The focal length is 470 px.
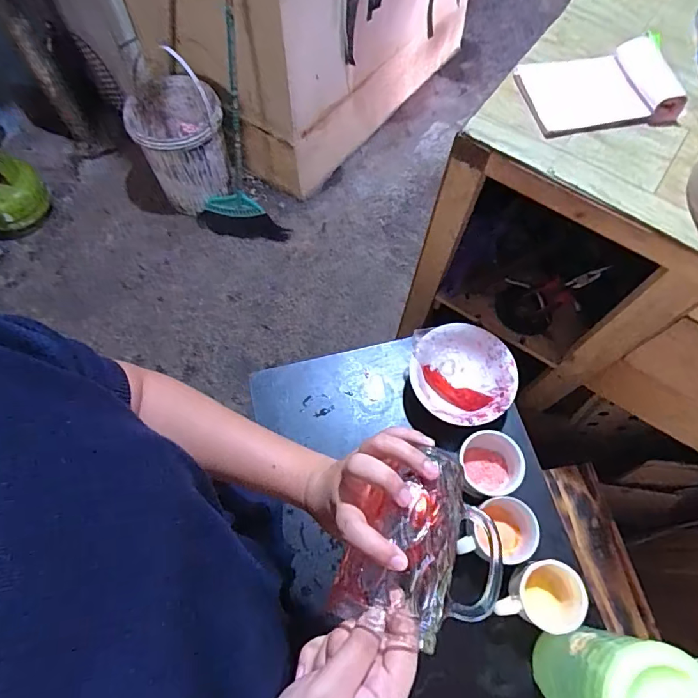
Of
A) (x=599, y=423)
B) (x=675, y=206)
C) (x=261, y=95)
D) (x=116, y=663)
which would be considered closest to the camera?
(x=116, y=663)

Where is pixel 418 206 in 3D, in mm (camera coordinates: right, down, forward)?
(249, -511, 1685)

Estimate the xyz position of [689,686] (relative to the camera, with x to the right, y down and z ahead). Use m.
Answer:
(0.304, 0.301, 0.419)

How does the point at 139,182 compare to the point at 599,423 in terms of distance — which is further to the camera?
the point at 139,182

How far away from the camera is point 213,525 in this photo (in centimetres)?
35.1

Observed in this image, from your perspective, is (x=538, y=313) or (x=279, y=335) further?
(x=279, y=335)

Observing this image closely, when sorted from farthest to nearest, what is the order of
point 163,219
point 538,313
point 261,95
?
point 163,219, point 261,95, point 538,313

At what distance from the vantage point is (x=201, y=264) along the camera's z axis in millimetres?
1605

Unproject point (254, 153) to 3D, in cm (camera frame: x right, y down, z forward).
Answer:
(-31.8, -66.1, 158.4)

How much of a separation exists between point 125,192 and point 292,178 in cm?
60.5

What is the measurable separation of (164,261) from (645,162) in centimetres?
142.3

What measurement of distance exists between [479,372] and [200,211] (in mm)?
1259

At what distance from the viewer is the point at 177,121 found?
151.3cm

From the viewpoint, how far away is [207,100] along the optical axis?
1456 mm

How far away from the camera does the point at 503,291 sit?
818mm

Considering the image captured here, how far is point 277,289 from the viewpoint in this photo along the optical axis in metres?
1.583

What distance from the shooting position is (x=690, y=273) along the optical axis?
1.679ft

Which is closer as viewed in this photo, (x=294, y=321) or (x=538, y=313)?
(x=538, y=313)

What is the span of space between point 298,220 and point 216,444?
133.7 cm

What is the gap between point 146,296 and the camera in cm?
155.8

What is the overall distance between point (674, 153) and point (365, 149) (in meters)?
1.343

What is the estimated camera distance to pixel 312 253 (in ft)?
5.363

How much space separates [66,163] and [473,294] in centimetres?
165.3
